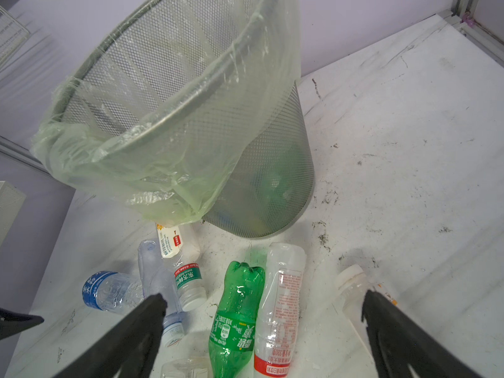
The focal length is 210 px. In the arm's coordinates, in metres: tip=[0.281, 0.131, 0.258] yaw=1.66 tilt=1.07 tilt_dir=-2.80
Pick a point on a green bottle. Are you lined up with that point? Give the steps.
Green bottle: pixel (232, 331)
Spot straight below the gripper: (339, 319)
Error right in the image: about -0.128 m
Error up in the image: about -0.015 m
Image right, in the arm's axes = (cos(yaw), sin(yaw)) = (cos(1.66), sin(1.66)) = (-0.089, 0.996)
Image up, in the arm's axes = (-sin(yaw), cos(yaw)) = (-0.996, -0.089)
Move = error right * image right + error up * image up = -0.128 * (-0.089, 0.996) + (-0.015) * (-0.996, -0.089) = (0.026, -0.126) m
Goal = tip + move = (0.281, 0.131) + (0.026, -0.126) = (0.307, 0.005) m
Length of the move = sqrt(0.026^2 + (-0.126)^2) = 0.129 m
Lined up (within 0.02 m)? 0.129 >= 0.02, so no
